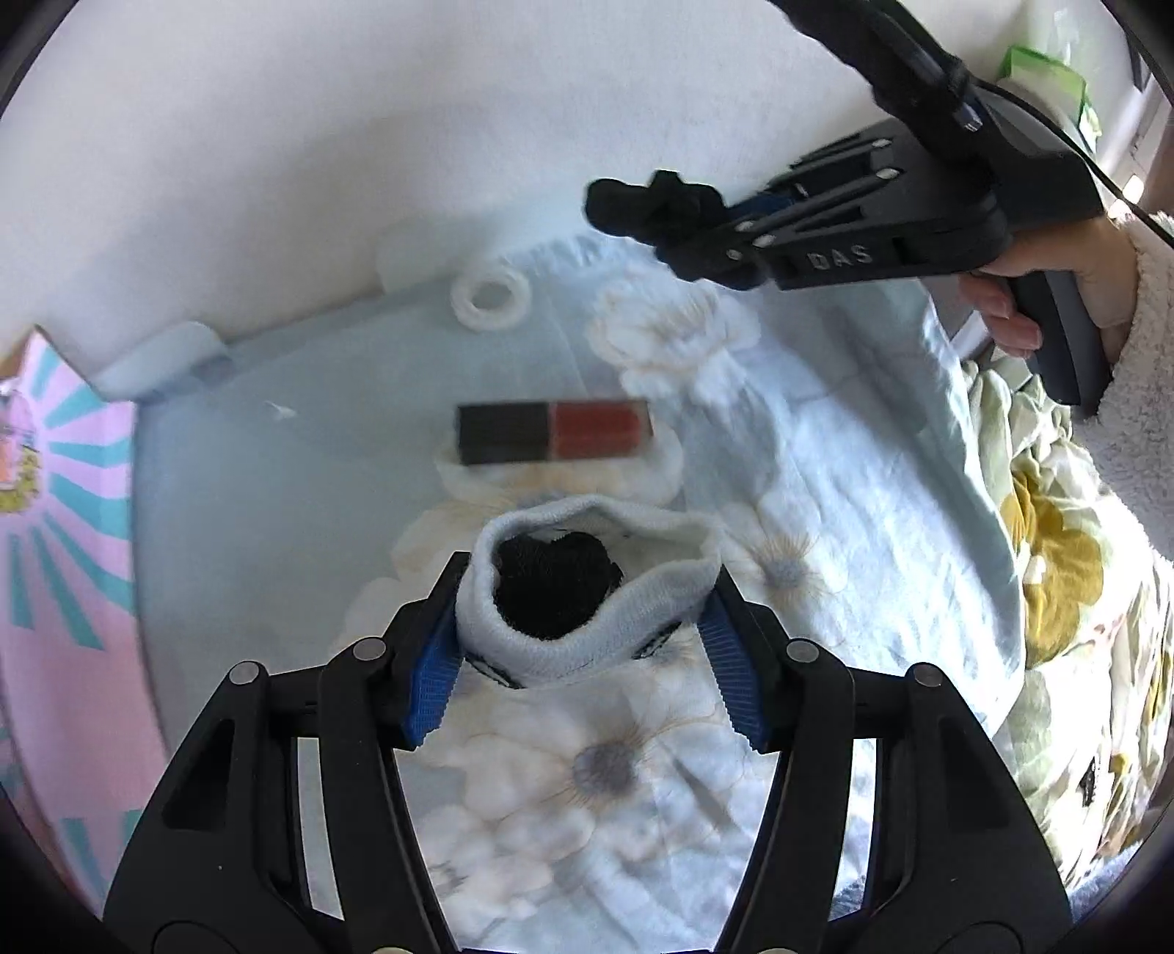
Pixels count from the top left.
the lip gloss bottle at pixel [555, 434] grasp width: 1.1 inches.
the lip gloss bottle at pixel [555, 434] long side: 3.6 inches.
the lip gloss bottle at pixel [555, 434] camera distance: 7.9 inches.
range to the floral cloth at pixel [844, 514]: 8.7 inches.
